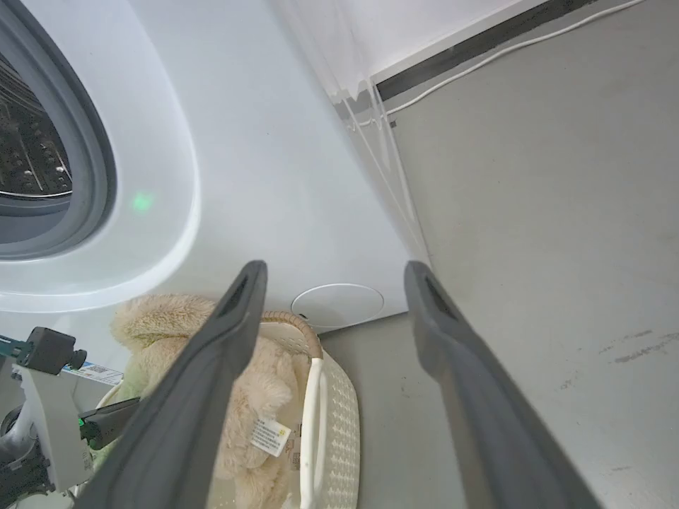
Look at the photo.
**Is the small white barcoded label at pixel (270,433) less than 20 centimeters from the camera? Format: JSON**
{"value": false}

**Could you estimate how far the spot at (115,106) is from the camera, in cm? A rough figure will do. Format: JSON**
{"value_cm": 23}

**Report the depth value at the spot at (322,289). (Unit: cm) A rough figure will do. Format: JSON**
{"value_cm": 39}

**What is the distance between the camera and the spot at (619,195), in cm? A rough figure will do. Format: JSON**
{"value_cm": 45}

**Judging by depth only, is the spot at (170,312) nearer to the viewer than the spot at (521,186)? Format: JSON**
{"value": true}

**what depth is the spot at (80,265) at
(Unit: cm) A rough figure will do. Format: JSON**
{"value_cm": 36}

